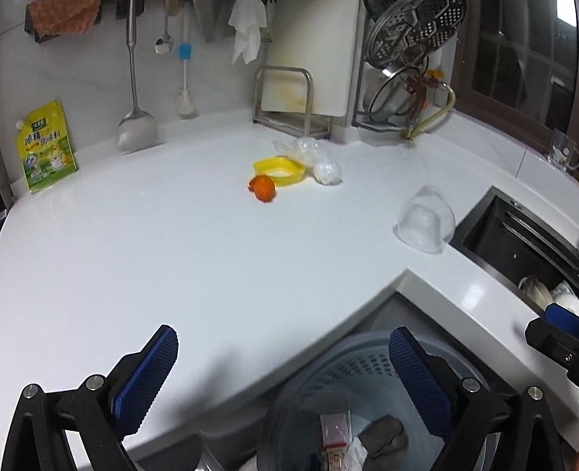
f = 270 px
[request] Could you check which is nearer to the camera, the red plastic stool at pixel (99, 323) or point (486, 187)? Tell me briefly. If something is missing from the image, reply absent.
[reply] absent
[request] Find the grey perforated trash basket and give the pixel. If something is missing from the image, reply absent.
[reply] (351, 366)
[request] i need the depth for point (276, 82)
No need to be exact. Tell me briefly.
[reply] The depth is 0.58 m.
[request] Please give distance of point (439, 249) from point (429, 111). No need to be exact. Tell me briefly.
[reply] The distance is about 0.59 m.
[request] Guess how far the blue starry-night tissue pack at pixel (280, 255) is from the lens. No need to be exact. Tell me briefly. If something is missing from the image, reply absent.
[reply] absent
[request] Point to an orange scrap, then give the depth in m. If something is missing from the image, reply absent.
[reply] (262, 188), 0.34 m
